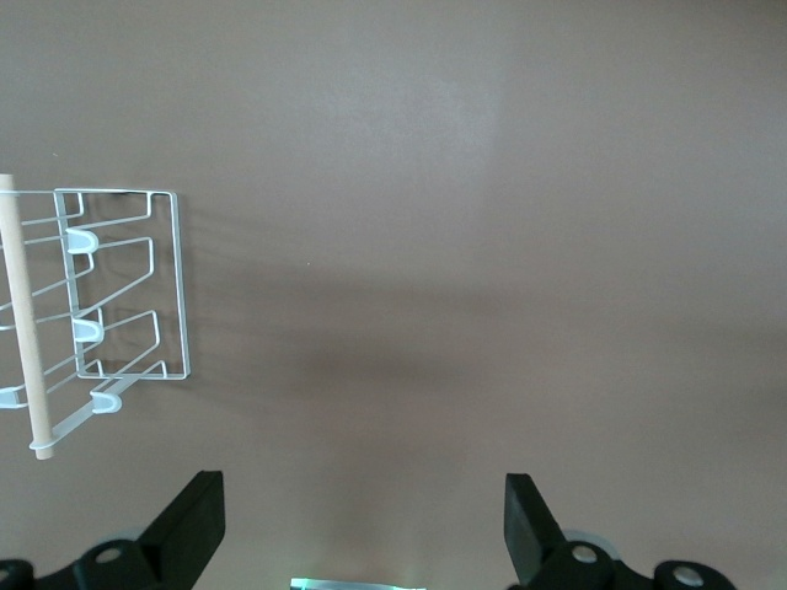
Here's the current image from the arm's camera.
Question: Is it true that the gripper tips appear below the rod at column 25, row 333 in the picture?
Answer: Yes.

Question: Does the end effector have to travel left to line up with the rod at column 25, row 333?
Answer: Yes.

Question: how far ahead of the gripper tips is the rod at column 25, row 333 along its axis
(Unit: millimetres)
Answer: Around 240 millimetres to go.

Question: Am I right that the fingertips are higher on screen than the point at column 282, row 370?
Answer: No.

